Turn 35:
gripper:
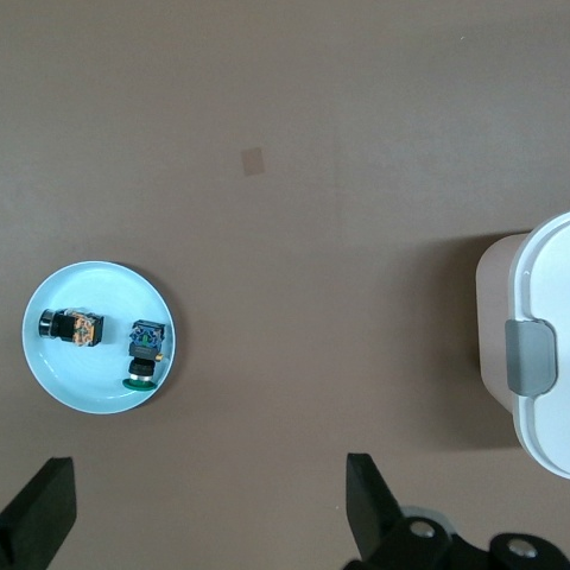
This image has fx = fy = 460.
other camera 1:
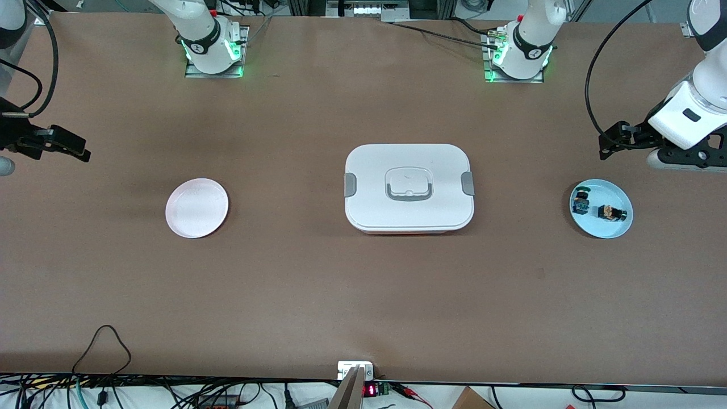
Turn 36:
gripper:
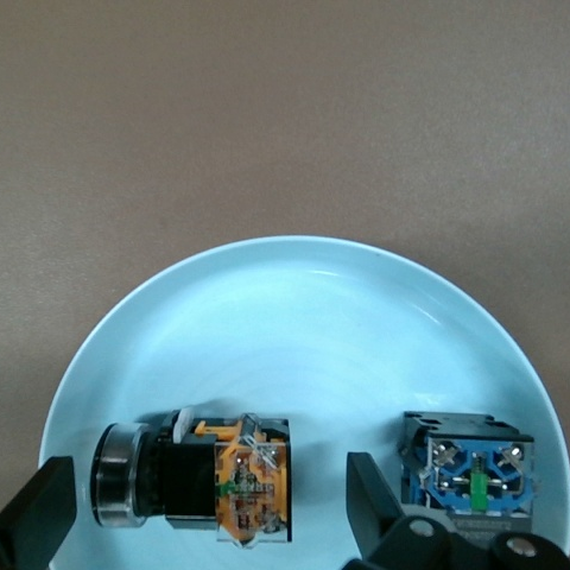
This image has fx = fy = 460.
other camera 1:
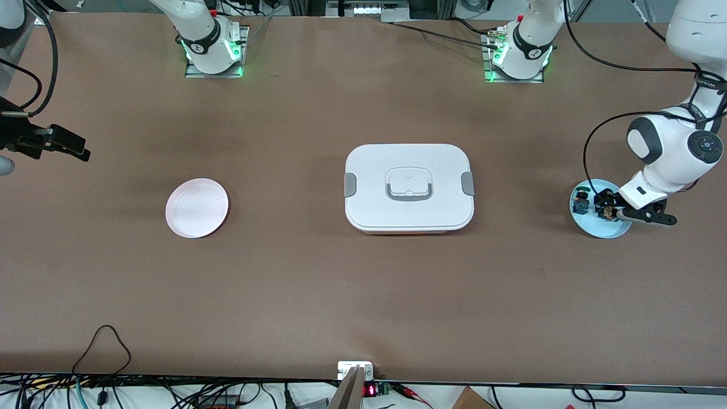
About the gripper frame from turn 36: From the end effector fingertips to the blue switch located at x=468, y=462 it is 3 inches.
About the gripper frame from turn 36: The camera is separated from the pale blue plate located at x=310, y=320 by 7 inches.
